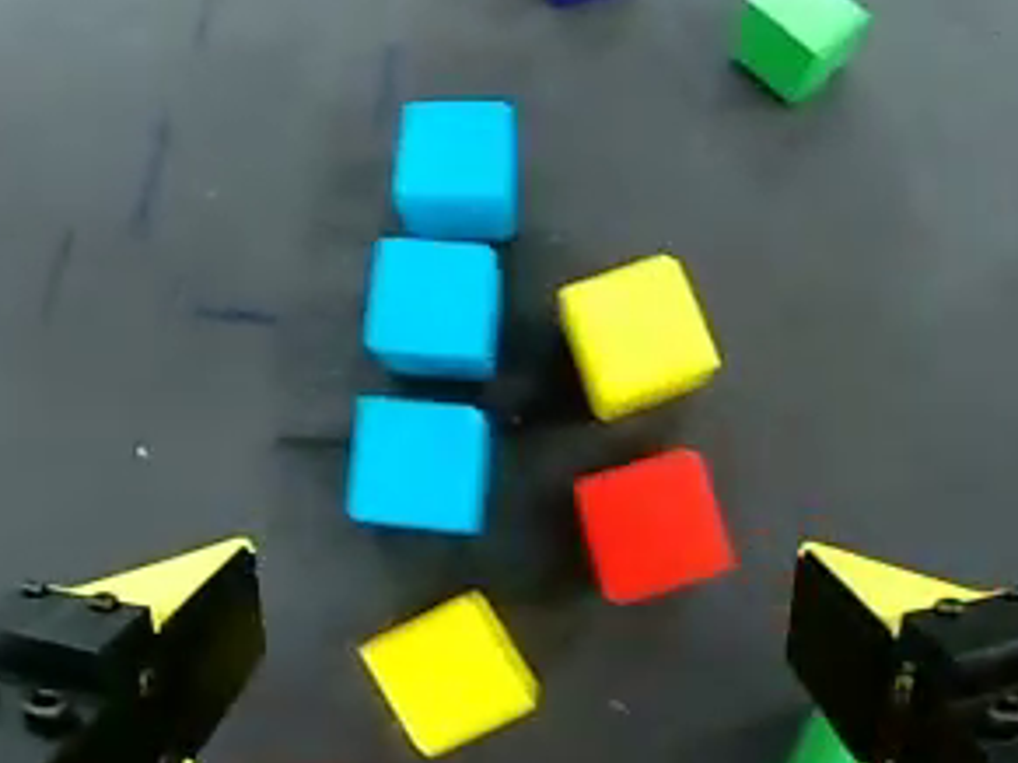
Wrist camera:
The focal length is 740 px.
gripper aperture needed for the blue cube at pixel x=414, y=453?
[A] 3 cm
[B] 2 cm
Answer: [A]
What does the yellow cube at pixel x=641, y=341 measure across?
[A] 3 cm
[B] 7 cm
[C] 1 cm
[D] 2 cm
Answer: [A]
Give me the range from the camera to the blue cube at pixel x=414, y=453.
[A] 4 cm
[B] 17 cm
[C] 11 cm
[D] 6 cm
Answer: [B]
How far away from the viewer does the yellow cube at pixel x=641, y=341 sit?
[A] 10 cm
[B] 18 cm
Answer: [B]
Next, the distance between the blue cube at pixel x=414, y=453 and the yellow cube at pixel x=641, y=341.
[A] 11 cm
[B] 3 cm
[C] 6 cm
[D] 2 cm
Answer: [C]
